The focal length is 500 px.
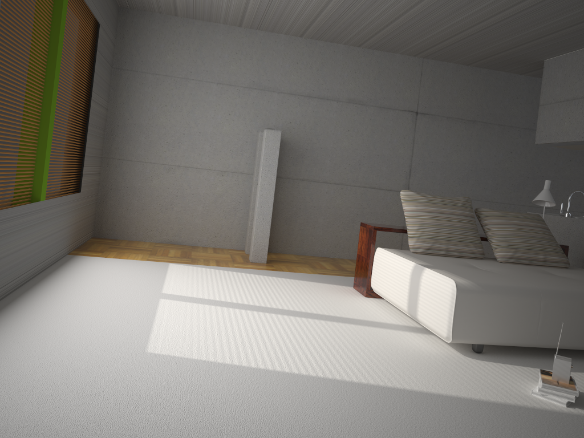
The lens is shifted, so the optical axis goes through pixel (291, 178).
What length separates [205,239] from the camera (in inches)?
280

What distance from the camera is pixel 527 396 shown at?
9.59 ft

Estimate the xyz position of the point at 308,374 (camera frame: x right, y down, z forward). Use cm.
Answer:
(10, 112, 288)

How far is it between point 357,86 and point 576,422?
18.2 feet

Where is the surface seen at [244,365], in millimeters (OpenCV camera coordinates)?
(-270, 1076, 2897)

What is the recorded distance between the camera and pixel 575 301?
3.67 m

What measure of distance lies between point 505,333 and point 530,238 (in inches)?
69.2

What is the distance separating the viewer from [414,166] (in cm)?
768

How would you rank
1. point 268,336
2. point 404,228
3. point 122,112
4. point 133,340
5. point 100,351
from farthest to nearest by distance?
1. point 122,112
2. point 404,228
3. point 268,336
4. point 133,340
5. point 100,351

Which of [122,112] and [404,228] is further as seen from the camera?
[122,112]

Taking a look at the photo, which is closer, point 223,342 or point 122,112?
point 223,342

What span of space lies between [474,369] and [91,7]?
4.89 meters

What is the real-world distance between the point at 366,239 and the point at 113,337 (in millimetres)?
2826

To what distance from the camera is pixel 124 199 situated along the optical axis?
6.89 meters

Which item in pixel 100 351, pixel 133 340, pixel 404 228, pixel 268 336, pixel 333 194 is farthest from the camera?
pixel 333 194

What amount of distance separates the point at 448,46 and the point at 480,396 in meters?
5.20

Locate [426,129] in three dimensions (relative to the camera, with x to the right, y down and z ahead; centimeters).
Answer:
(205, -76, 770)

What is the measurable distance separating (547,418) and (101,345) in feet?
8.18

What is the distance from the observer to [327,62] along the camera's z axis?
24.2ft

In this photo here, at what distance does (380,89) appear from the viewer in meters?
7.55

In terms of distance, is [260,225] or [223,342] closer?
[223,342]

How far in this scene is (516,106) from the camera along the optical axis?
7.98m

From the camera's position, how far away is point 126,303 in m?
3.88
